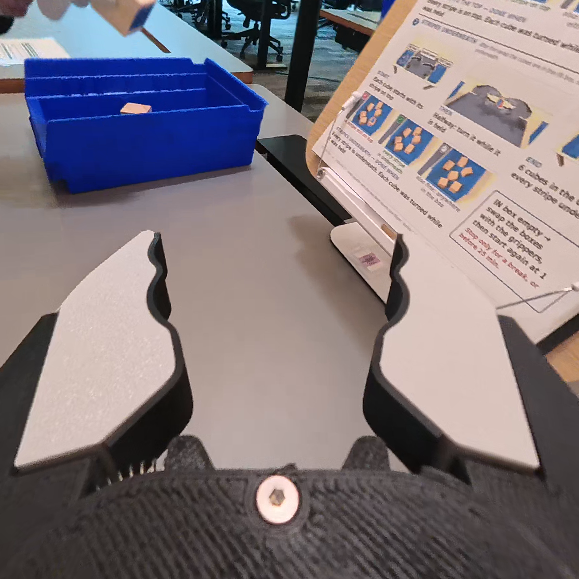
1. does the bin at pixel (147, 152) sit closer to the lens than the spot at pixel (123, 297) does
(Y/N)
N
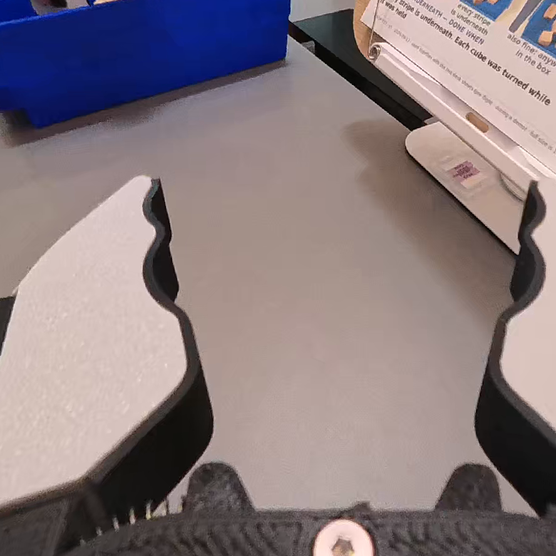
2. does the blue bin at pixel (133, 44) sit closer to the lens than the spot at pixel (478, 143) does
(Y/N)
N
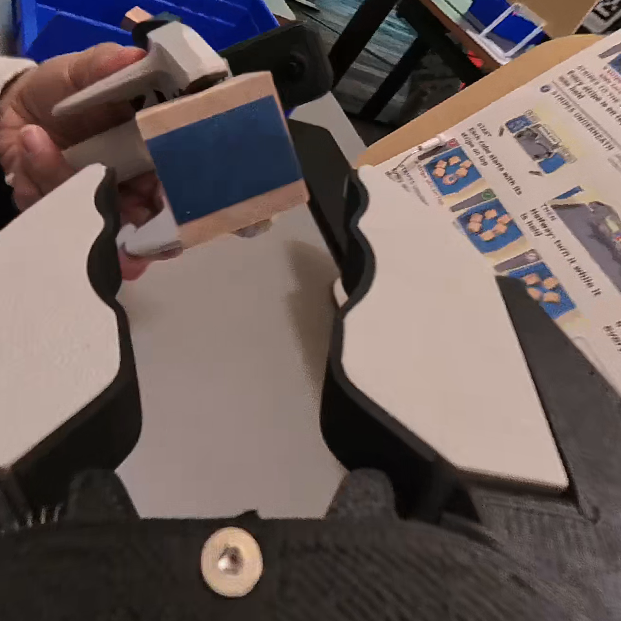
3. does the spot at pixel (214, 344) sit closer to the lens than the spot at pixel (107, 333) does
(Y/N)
N
